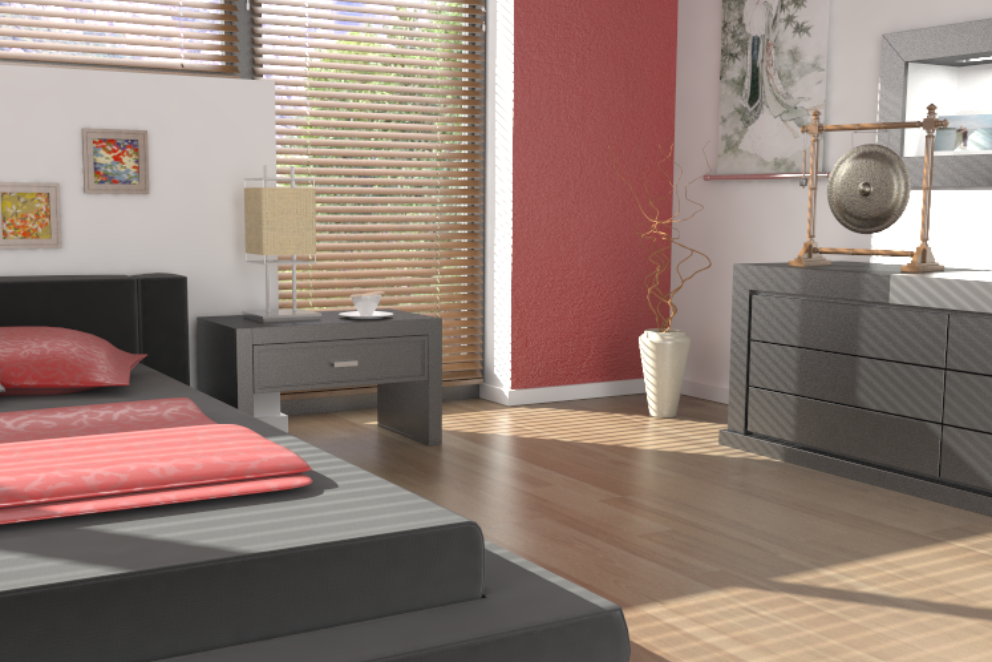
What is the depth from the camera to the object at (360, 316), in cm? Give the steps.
Edges: (338, 316), (393, 314)
Physical size parallel to the image plane ≈ 18.0 cm
Size in the image = sqrt((393 - 338)^2 + (316 - 314)^2) = 55 px
Focal length ≈ 1180 px
Depth = focal length * physical size / size in the image = 1180 * 18.0 / 55 = 386.2 cm
